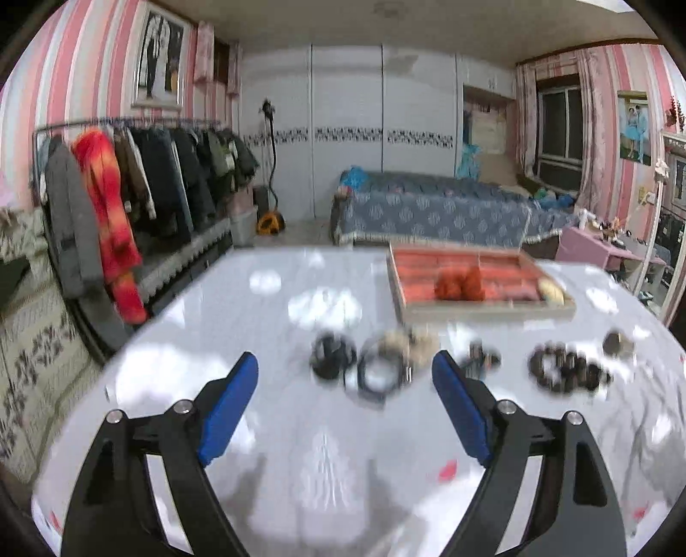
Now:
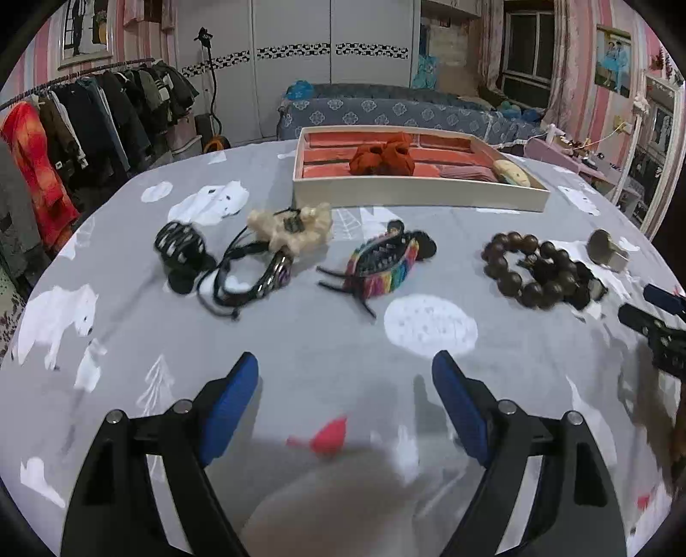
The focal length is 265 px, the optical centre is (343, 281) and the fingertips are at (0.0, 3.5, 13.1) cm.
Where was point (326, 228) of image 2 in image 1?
[437, 348]
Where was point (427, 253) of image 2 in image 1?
[495, 362]
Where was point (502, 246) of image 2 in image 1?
[541, 354]
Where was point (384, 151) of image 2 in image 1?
[464, 283]
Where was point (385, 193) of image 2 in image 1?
[465, 317]
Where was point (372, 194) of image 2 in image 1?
[457, 316]
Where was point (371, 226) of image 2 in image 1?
[457, 342]
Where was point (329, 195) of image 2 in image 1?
[428, 317]
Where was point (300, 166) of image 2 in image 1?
[400, 287]
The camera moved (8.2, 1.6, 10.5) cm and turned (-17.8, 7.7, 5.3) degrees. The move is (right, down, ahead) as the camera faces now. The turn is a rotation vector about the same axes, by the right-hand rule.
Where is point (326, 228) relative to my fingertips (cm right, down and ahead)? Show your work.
In image 1: (437, 348)
Lens distortion: too large to triangulate
Depth ≈ 19.1 cm
Right of the camera = (x - centre x) · depth / focal length = (326 - 343) · 19.1 / 265 = -1.2 cm
Down from the camera = (y - centre y) · depth / focal length = (228 - 281) · 19.1 / 265 = -3.8 cm
From the fingertips = (right, down, depth) - fingertips = (-1.2, -3.8, 19.1) - (0.0, 3.5, 13.1) = (-1.2, -7.3, 6.0) cm
Between the fingers? no
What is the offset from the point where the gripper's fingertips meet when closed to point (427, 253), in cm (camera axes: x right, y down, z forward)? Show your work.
In image 1: (495, 362)
Lens distortion: too large to triangulate
Depth ≈ 20.1 cm
Right of the camera ≈ 6.6 cm
Down from the camera ≈ -2.2 cm
From the fingertips = (right, down, depth) - fingertips = (6.6, -2.2, 20.1) - (0.0, 3.5, 13.1) = (6.6, -5.7, 7.0) cm
Between the fingers? no
